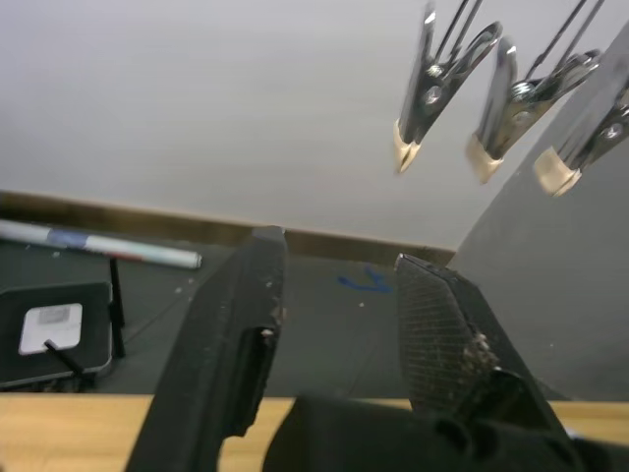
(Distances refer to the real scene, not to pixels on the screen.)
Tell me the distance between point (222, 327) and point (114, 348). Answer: Approx. 91.8 centimeters.
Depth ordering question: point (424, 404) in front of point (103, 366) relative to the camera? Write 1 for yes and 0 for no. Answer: 1
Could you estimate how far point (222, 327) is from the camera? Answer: Approx. 6.5 centimeters.
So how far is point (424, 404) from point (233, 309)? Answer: Approx. 4.0 centimeters.
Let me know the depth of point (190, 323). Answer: Approx. 6.7 centimeters.
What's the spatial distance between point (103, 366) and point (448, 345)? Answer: Approx. 90.3 centimeters.
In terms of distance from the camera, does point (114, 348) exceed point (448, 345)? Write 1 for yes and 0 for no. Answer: 1
